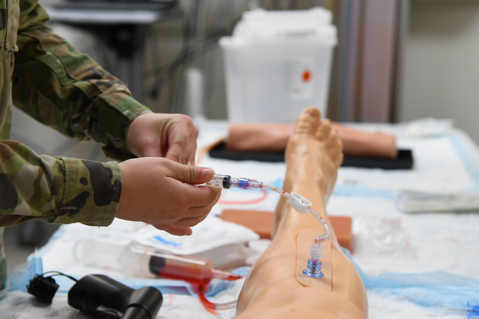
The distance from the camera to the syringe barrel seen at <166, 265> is 74.8 centimetres.
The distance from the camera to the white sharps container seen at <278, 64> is 134.0 centimetres.
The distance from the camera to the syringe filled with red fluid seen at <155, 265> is 75.0 centimetres.
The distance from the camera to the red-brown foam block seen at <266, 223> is 85.8 centimetres.
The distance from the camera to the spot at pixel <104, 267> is 77.2 centimetres.
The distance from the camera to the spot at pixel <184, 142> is 68.9 centimetres.
